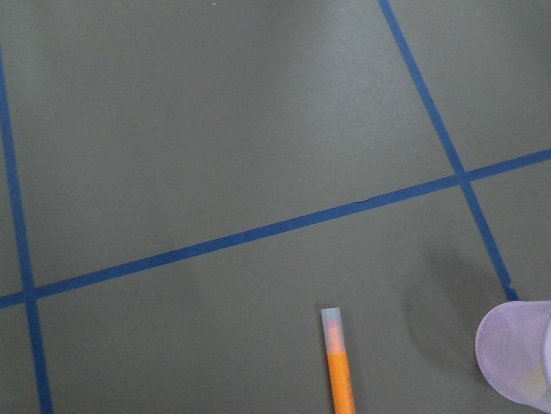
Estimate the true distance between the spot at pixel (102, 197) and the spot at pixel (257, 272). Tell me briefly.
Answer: About 15.9 cm apart.
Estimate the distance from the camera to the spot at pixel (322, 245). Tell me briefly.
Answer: It's about 35.5 cm away.
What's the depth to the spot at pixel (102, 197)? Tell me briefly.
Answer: About 36.7 cm.
